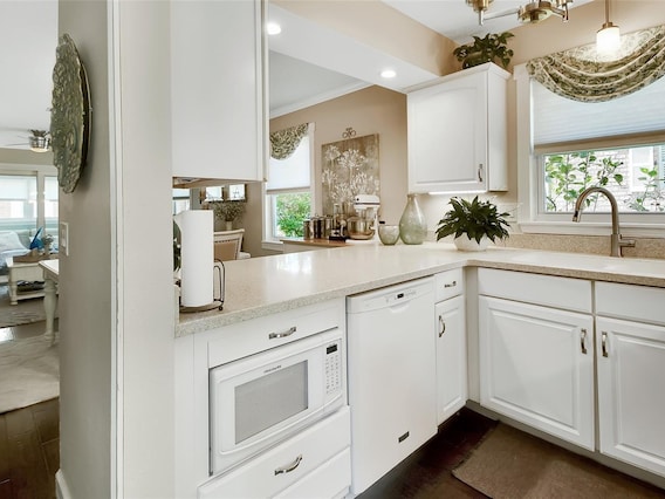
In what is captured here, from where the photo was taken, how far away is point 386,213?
11.8 ft

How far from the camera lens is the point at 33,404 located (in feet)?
8.06

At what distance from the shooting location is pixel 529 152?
2.60 meters

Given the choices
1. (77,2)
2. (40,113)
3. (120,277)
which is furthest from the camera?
(40,113)

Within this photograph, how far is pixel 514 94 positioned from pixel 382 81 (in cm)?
95

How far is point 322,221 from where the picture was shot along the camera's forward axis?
12.8ft

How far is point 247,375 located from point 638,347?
163 centimetres

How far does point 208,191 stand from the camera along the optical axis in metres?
6.01

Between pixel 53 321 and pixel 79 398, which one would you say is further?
pixel 53 321

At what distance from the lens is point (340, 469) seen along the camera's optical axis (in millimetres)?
1403

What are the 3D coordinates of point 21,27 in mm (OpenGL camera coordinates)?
(-2049, 1463, -2491)

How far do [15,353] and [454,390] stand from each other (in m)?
3.74

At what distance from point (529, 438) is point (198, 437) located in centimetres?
180

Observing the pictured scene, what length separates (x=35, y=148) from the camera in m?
3.84

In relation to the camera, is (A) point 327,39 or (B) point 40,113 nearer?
(A) point 327,39

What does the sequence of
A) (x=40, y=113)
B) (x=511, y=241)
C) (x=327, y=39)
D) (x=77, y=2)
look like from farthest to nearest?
(x=40, y=113), (x=511, y=241), (x=327, y=39), (x=77, y=2)

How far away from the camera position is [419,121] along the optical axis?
287cm

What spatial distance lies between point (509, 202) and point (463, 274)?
3.06 ft

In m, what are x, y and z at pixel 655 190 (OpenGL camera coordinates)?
(1.89, 0.35, -2.17)

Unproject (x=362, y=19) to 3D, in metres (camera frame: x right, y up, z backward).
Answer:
(0.17, 1.34, -2.18)

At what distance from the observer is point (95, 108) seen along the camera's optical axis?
0.99 m

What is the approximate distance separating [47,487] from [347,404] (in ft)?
4.74
